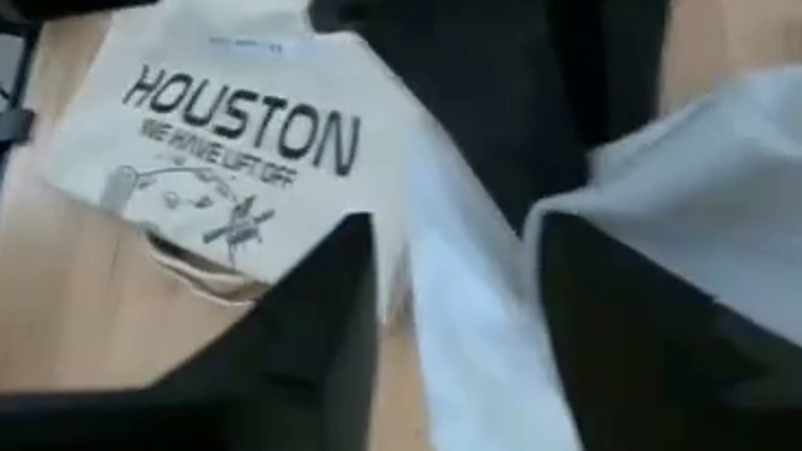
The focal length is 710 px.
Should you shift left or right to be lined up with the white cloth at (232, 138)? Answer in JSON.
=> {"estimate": "left"}
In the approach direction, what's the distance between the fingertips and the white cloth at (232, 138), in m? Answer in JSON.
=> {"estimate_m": 0.283}
